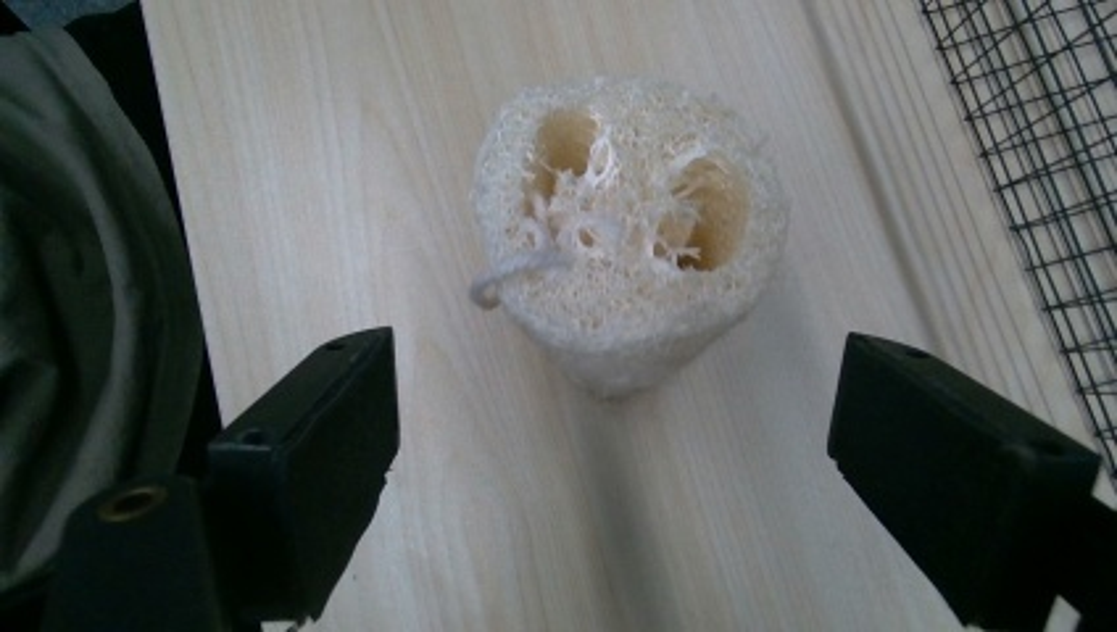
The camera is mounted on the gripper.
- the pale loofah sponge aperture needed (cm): 5.8
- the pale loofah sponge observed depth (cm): 10.5
